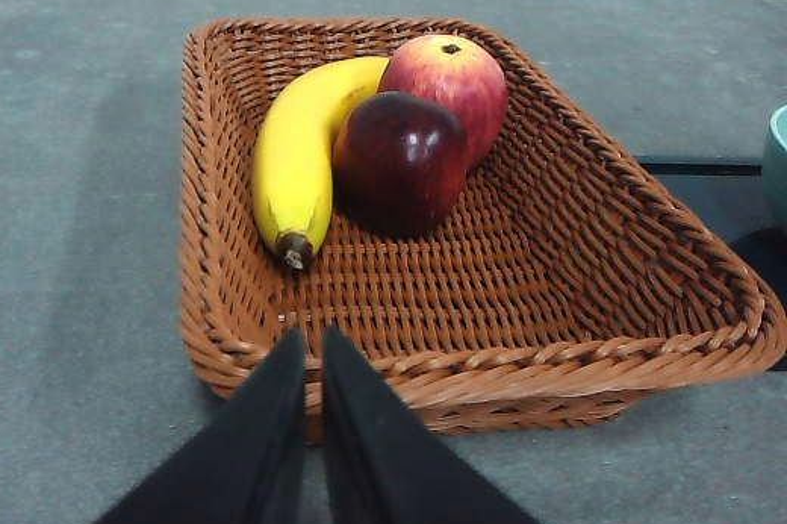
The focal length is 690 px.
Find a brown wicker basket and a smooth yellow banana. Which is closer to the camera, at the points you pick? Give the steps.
Brown wicker basket: pixel (569, 294), depth ≈ 30.2 cm
Smooth yellow banana: pixel (300, 124), depth ≈ 33.9 cm
Depths: 30.2 < 33.9
Closer: brown wicker basket
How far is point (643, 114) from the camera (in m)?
0.50
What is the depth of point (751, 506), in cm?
23.4
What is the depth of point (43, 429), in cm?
24.3
